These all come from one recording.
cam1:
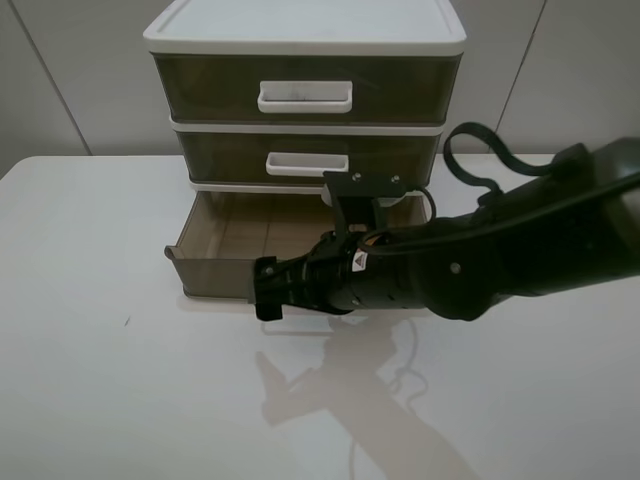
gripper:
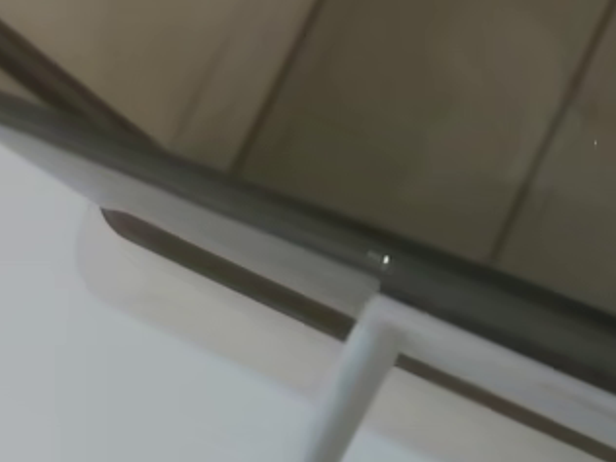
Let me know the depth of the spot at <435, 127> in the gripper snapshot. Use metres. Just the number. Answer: 0.246
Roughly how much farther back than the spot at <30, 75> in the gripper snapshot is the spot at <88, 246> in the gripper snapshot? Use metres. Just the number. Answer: 0.054
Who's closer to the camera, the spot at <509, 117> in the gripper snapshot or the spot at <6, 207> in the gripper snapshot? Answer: spot at <509, 117> in the gripper snapshot
